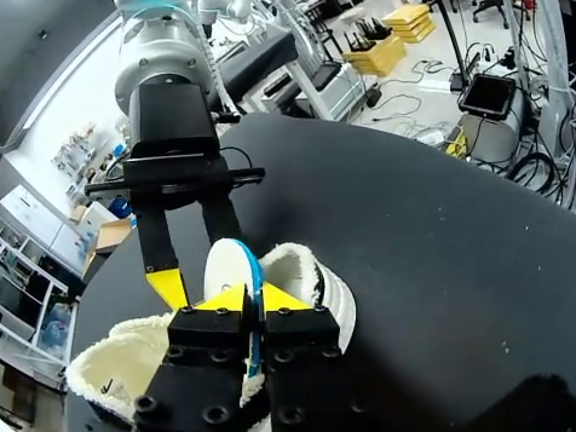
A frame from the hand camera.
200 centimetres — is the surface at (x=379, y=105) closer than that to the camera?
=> Yes
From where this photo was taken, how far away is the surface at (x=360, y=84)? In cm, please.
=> 159.4
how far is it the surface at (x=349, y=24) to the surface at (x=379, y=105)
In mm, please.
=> 1086
